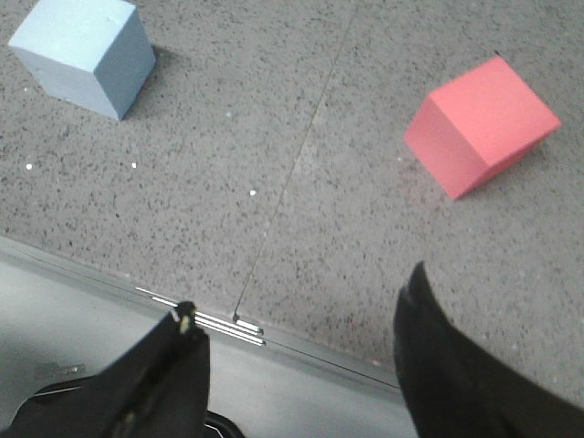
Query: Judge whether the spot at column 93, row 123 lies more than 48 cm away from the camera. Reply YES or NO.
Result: NO.
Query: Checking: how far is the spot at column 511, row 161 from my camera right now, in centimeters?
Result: Around 31.1 cm.
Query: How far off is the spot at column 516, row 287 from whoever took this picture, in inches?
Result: Its depth is about 12.1 in.
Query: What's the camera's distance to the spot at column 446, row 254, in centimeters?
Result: 31.4 cm, roughly.
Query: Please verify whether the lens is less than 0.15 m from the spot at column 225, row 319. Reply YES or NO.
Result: NO.
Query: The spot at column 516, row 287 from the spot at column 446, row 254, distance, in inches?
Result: Estimated: 2.0 in.
